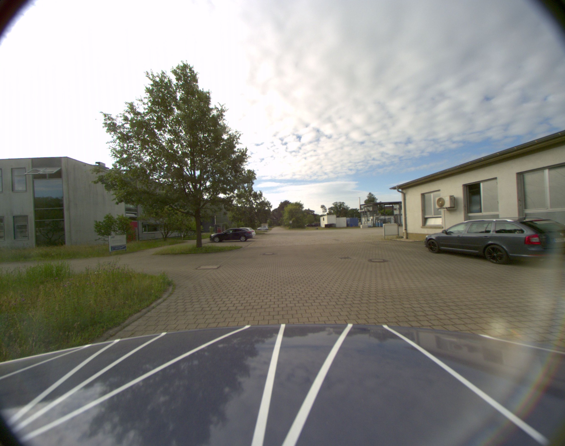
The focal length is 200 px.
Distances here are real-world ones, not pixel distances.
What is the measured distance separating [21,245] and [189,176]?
57.3ft

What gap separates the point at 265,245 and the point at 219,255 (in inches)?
200

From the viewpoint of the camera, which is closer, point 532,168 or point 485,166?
point 532,168

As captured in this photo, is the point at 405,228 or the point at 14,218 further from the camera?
the point at 14,218

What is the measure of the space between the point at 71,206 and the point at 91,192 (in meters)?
2.47

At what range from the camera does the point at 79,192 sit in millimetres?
17504

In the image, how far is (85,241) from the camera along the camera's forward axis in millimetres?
17916

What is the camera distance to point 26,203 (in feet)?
54.3

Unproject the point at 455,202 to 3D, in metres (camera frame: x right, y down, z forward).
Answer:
(9.28, -1.21, 10.70)

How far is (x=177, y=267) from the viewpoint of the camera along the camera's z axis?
29.3 ft

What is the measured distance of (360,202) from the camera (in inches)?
2537

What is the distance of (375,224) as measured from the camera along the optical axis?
56.2 metres

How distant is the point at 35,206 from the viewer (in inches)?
654

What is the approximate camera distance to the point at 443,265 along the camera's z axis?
25.7ft

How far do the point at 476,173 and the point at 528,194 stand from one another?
7.44ft

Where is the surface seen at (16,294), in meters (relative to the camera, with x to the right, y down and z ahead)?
(-6.45, 1.67, 4.78)

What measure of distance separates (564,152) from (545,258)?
14.1 ft

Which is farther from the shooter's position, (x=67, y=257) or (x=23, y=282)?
(x=67, y=257)

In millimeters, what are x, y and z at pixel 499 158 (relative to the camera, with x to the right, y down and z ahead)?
(8964, -2779, 8229)

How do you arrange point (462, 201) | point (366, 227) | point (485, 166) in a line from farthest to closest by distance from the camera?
point (366, 227)
point (462, 201)
point (485, 166)

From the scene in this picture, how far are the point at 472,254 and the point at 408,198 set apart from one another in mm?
8563

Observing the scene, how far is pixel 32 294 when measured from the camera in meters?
4.61

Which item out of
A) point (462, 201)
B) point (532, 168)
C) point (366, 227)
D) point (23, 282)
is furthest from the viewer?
point (366, 227)
